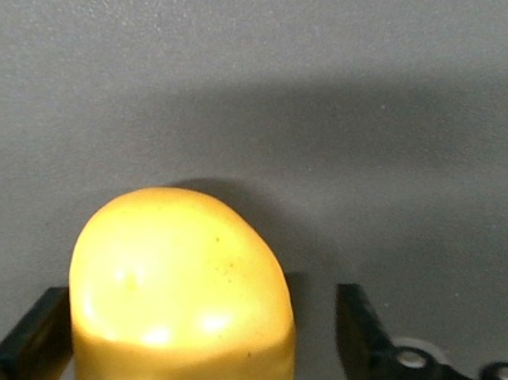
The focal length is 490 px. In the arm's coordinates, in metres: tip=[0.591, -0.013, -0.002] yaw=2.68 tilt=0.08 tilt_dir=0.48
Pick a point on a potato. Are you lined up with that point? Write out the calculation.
Potato: pixel (179, 315)
Where the gripper would land: (206, 320)
Gap right in the picture ≈ -0.001 m
Gap up in the picture ≈ 0.026 m
Picture right, in the arm's axes = (cos(yaw), sin(yaw)) = (cos(2.68), sin(2.68)) = (-0.895, 0.445)
Picture up, in the arm's axes = (-sin(yaw), cos(yaw)) = (-0.445, -0.895)
Move = gap right × picture right + gap up × picture up = -0.001 × (-0.895, 0.445) + 0.026 × (-0.445, -0.895) = (-0.011, -0.024) m
Target = tip + move = (0.591, -0.013) + (-0.011, -0.024) = (0.580, -0.037) m
Distance to move = √((-0.011)² + (-0.024)²) = 0.026 m
Lined up (within 0.02 m)? 0.026 ≥ 0.02, so no
